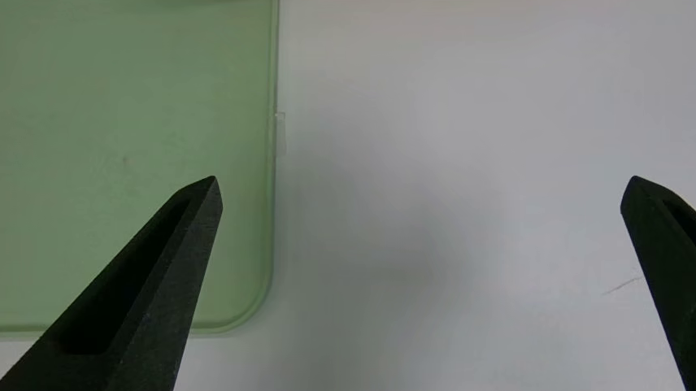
what's the real distance the desk at (450, 376) to point (329, 19)
Measure in centimetres. Roughly is fine. Answer in JSON.
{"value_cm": 24}
what's the real distance point (204, 164) to point (36, 202)
Measure in centimetres. Roughly is fine. Answer in JSON.
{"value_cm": 12}
what's the real distance point (615, 178) to point (591, 197)
Measure in centimetres. Roughly is fine. Answer in JSON.
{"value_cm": 2}
what's the real distance point (1, 80) to point (54, 26)
Measure in centimetres. Roughly is fine. Answer in JSON.
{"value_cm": 6}
camera to the desk at (450, 376) distance pls
Measure in centimetres. Roughly is fine. Answer in JSON.
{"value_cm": 29}
